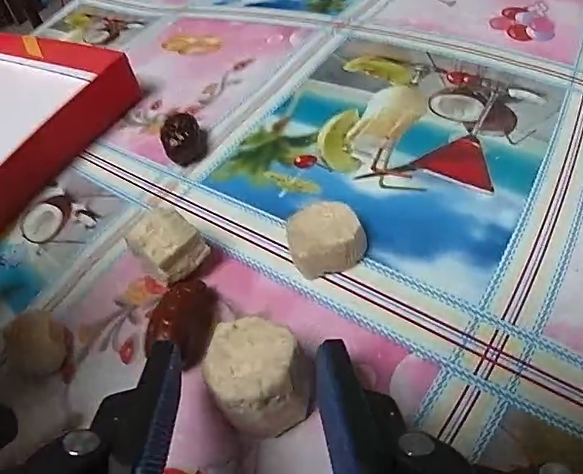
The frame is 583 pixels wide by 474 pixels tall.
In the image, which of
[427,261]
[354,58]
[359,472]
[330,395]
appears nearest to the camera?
[359,472]

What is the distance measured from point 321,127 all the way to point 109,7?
0.29 m

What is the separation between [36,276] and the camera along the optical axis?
18.3cm

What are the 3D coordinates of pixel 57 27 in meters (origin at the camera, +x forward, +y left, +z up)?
(0.363, 0.209, 0.192)

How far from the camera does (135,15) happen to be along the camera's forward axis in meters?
0.35

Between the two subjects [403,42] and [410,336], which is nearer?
[410,336]

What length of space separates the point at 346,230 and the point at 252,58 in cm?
15.1

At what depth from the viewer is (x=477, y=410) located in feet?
0.39

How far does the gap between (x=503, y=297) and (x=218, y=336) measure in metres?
0.09

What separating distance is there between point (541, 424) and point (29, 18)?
13.479 feet

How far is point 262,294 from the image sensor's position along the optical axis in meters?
0.16

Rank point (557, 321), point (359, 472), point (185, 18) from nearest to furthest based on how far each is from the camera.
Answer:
point (359, 472) → point (557, 321) → point (185, 18)

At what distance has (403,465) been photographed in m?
0.07

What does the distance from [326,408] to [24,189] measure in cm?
18.8

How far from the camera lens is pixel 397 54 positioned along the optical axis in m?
0.23

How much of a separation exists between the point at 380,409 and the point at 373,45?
20.5cm

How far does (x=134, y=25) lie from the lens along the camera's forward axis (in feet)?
1.10

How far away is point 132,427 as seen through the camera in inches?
3.24

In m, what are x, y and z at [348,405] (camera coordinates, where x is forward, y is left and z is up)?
(0.093, -0.012, -0.034)

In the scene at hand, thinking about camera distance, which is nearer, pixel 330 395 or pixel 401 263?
pixel 330 395

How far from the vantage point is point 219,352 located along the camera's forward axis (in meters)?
0.12

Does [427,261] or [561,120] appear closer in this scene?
[427,261]

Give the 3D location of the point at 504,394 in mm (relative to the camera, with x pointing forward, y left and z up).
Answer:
(120, -61, -44)
